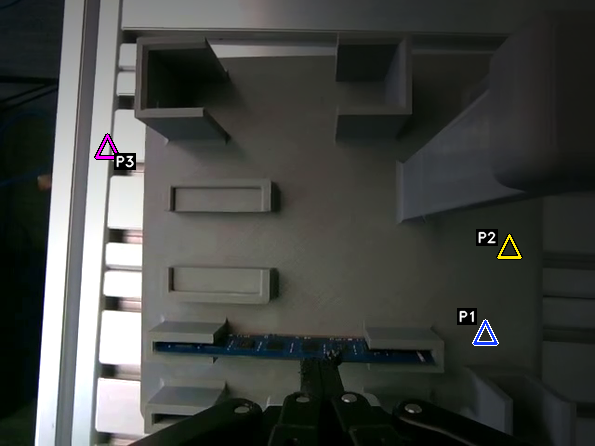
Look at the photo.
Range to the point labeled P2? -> about 7.6 inches
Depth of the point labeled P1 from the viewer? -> about 7.6 inches
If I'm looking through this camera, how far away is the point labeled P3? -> about 8.5 inches
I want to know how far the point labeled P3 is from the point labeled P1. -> about 9.3 inches
